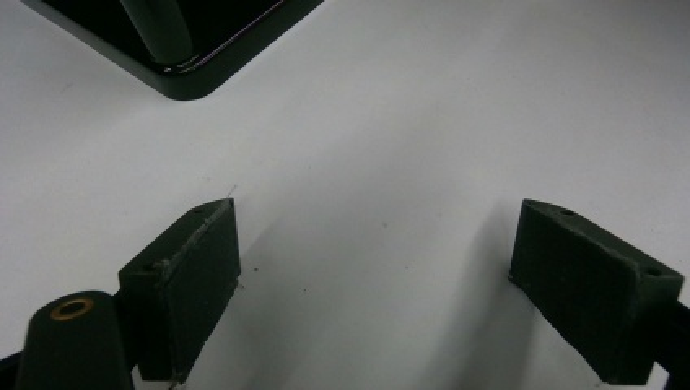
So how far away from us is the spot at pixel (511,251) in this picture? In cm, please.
11 centimeters.
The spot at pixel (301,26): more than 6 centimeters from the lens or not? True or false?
True.
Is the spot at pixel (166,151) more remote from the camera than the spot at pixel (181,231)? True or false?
True.
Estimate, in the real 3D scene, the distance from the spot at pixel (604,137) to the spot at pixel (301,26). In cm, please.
13 centimeters.
